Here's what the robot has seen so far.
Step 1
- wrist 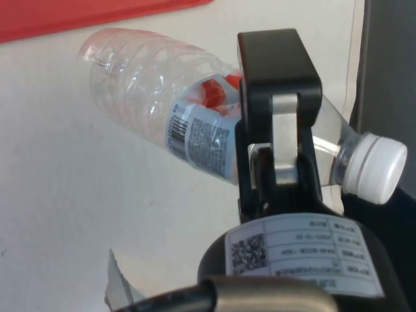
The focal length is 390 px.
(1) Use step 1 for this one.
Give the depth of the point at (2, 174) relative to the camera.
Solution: 21.1 inches
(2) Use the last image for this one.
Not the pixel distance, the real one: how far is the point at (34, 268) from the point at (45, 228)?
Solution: 3.1 inches
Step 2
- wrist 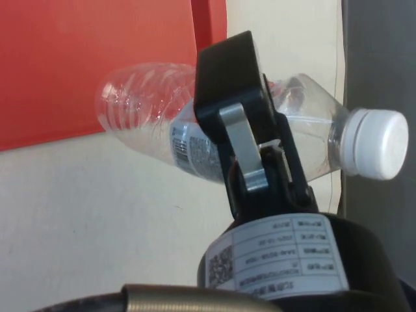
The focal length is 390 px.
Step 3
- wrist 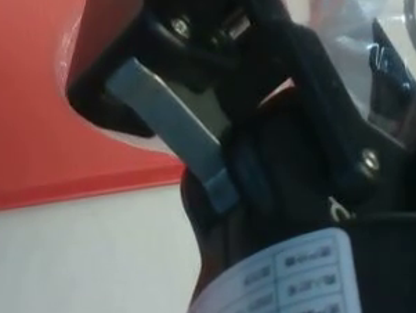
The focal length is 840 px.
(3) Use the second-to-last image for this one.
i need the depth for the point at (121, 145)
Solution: 20.8 inches
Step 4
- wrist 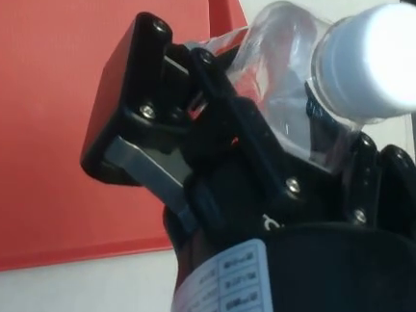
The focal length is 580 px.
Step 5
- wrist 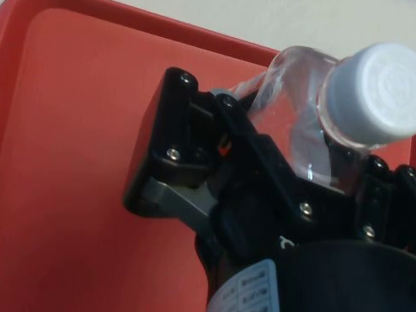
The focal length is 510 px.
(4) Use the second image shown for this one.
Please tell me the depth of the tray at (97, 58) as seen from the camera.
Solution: 19.2 inches
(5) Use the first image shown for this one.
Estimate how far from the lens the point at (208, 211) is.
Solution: 26.4 inches
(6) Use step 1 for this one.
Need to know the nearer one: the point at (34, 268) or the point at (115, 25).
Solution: The point at (115, 25)
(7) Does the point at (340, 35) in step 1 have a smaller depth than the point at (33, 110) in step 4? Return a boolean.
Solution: False
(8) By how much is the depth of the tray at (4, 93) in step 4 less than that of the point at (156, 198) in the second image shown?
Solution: 3.4 inches
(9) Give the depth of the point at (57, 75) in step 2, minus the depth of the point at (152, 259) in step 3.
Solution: -3.0 inches
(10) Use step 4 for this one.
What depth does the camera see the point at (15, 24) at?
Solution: 19.1 inches
